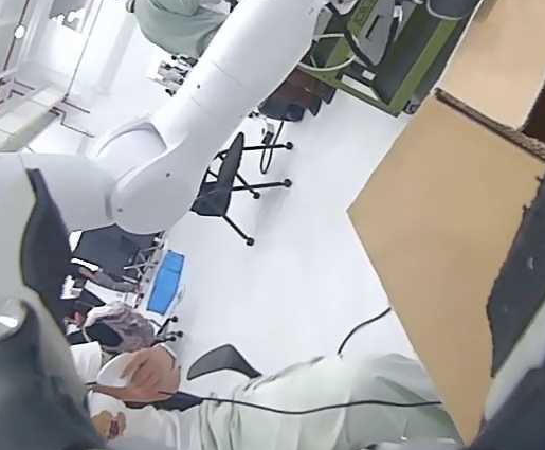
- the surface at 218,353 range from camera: 47.3 in
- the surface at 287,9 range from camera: 19.3 in
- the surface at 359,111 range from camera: 104.7 in
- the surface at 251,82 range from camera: 21.0 in
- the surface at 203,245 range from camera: 175.1 in
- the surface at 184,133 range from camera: 21.7 in
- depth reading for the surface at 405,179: 14.9 in
